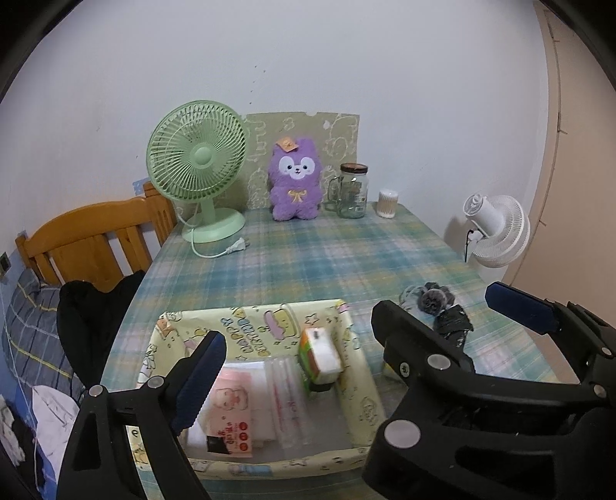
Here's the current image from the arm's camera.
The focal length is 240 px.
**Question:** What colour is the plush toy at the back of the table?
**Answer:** The plush toy is purple.

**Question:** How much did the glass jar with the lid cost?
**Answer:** The photo can't tell us what the glass jar cost.

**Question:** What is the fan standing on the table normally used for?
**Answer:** Blowing air to cool people

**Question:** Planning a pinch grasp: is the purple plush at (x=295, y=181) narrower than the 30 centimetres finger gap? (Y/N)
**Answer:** Y

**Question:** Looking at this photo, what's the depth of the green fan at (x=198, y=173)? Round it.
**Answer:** 39 centimetres

